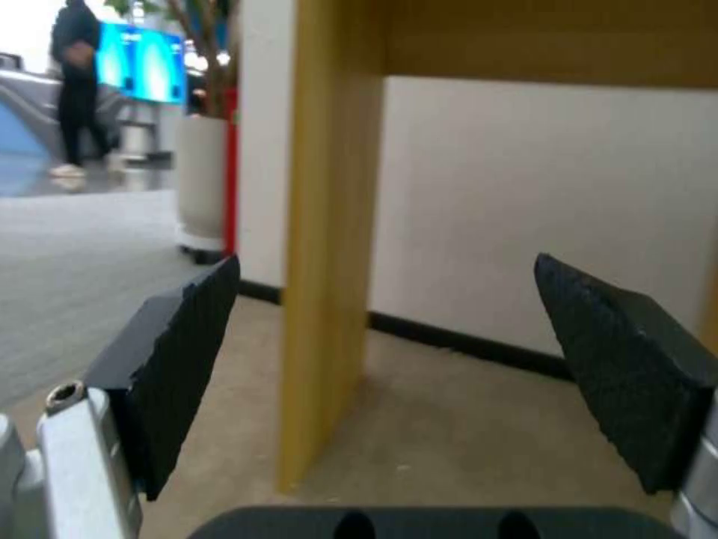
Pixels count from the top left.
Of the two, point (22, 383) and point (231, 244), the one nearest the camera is point (22, 383).
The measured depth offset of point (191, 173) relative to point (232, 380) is 74.5 centimeters.
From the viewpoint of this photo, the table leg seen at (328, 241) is 63.3 centimeters away.
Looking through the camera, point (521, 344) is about 106.6 centimeters away.
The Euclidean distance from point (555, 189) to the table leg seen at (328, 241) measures 69.4 centimeters.
